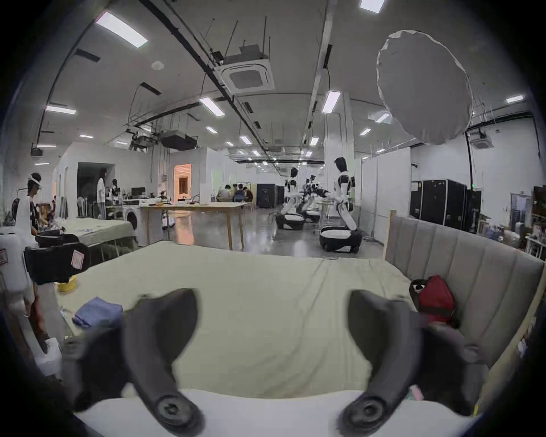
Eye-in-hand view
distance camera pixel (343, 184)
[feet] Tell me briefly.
7.5 ft from the camera.

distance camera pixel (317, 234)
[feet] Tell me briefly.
11.9 ft from the camera.

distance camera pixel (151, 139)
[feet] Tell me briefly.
17.8 ft from the camera.

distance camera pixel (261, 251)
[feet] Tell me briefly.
8.4 ft from the camera.

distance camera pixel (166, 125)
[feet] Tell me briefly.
19.7 ft from the camera.

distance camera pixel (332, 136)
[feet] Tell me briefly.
17.6 ft from the camera.

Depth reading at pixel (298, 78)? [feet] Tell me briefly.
Estimated at 13.9 ft.

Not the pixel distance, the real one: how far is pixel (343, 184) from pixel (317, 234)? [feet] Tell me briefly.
Somewhere around 5.3 ft.

